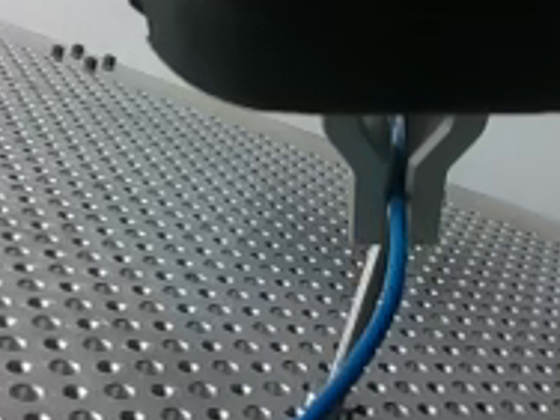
1. Depth of the spot at pixel <278, 406> from the viewer? Answer in a sentence.
Seen from the camera, the spot at pixel <278, 406> lies at a depth of 306 mm.
2. How far from the camera would you say the spot at pixel <227, 326> is? Answer in a sentence.
The range from the camera to the spot at pixel <227, 326> is 355 mm.
3. Along the viewing direction, how far away is the spot at pixel <153, 344>? Answer in a sentence.
From the lens, the spot at pixel <153, 344> is about 323 mm away.
4. Say which is nearer to the lens: the spot at pixel <16, 245> or the spot at pixel <90, 46>. Answer in a sentence.
Out of the spot at pixel <16, 245> and the spot at pixel <90, 46>, closest to the camera is the spot at pixel <16, 245>.
5. How far is the spot at pixel <25, 96> from the spot at pixel <16, 245>? Answer in a sentence.
The spot at pixel <16, 245> lies at a distance from the spot at pixel <25, 96> of about 232 mm.
6. Need depth of the spot at pixel <7, 67> from the camera. Answer in a sentence.
The camera sees the spot at pixel <7, 67> at a depth of 636 mm.
7. Where along the depth axis is the spot at pixel <25, 96>, counting from the camera? Answer in a sentence.
The spot at pixel <25, 96> sits 578 mm from the camera.
